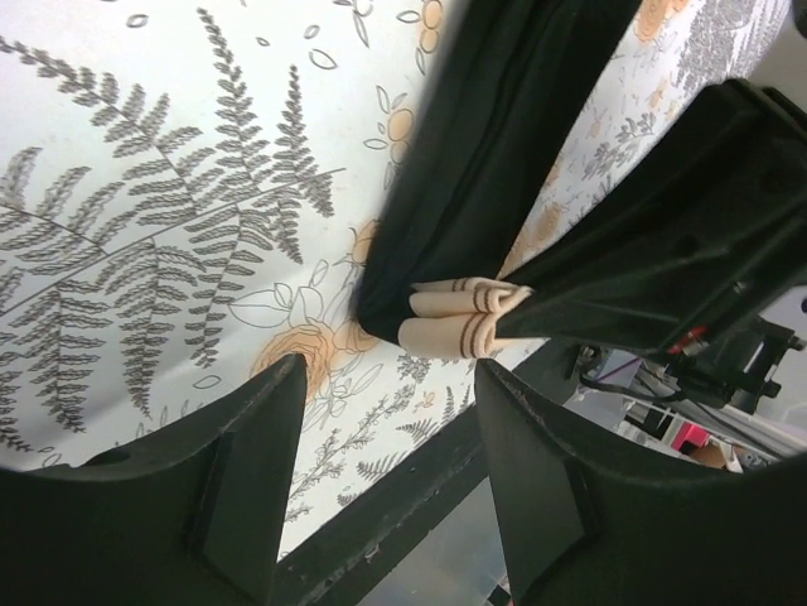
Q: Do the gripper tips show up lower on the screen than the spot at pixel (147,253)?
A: Yes.
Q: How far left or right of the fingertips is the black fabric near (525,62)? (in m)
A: About 0.050m right, I think.
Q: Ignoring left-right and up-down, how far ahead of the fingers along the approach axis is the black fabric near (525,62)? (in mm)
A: 108mm forward.
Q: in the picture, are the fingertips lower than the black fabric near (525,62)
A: Yes.
